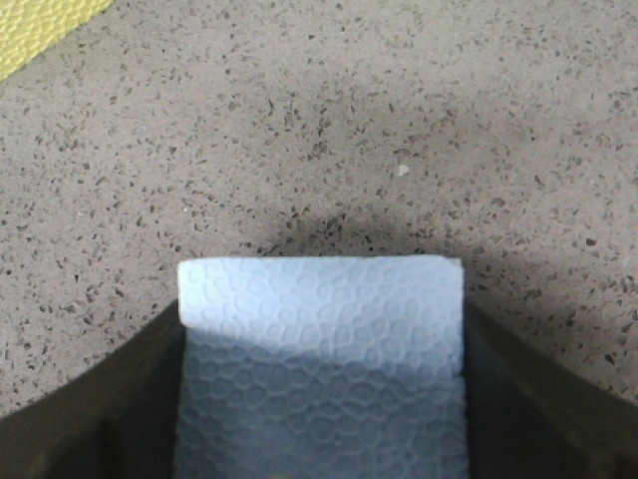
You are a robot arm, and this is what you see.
Which is nearer to us in this shot, pixel [264, 102] or the pale blue textured block near [321, 349]?
A. pixel [264, 102] B. the pale blue textured block near [321, 349]
-> B.
Please report the distance between the lens and pixel [241, 273].
A. 5 cm B. 10 cm
-> B.
Between pixel [458, 121] and the pale blue textured block near [321, 349], how far is it?
A. 10 cm B. 3 cm C. 5 cm
-> A.
16 cm: is pixel [472, 307] farther than that from the camera?
A. No B. Yes
-> A.
Which is nearest the camera out of pixel [397, 360] and pixel [458, 121]?
A. pixel [397, 360] B. pixel [458, 121]
-> A.
